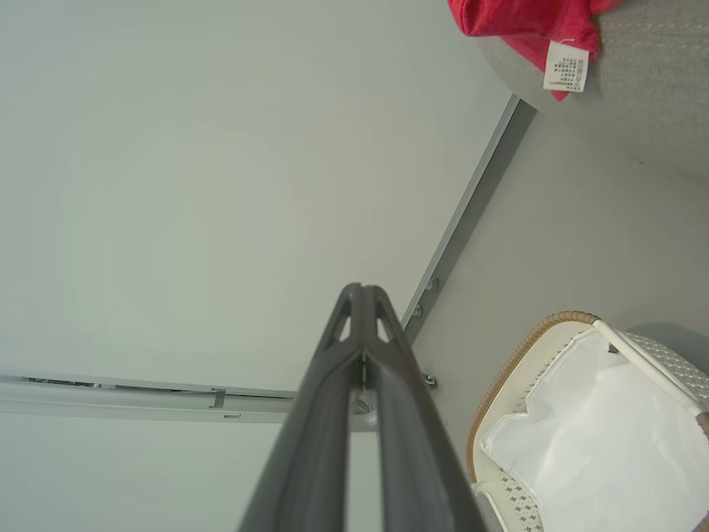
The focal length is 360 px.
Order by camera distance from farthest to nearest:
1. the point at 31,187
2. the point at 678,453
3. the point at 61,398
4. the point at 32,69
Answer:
the point at 61,398
the point at 31,187
the point at 32,69
the point at 678,453

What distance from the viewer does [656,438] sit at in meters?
0.369

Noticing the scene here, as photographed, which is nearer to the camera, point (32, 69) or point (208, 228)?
point (32, 69)

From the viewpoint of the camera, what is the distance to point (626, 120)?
0.795 feet

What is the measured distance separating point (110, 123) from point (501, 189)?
0.738 m

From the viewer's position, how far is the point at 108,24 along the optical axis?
51.6 centimetres

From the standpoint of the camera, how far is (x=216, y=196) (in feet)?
2.262

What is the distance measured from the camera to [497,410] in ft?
1.588

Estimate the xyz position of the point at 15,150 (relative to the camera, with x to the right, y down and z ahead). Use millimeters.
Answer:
(-544, -187, 565)

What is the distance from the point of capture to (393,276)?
2.754 ft

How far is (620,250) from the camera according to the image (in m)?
0.505

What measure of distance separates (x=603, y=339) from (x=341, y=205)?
1.641 feet

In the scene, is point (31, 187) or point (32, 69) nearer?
point (32, 69)

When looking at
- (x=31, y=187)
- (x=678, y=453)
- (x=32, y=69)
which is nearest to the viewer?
(x=678, y=453)

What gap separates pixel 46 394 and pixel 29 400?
0.032m

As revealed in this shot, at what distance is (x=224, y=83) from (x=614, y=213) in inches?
25.01

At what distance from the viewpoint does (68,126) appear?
22.40 inches

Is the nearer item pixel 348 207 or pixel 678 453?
pixel 678 453

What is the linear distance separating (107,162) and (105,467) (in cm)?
58.5

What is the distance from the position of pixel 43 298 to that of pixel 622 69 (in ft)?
3.189

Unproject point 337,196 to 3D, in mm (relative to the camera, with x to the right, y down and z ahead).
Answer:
(-33, -137, 726)

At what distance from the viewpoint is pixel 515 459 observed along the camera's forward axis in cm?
49.0

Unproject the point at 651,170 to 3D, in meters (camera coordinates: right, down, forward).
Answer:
(0.402, -0.130, 0.486)
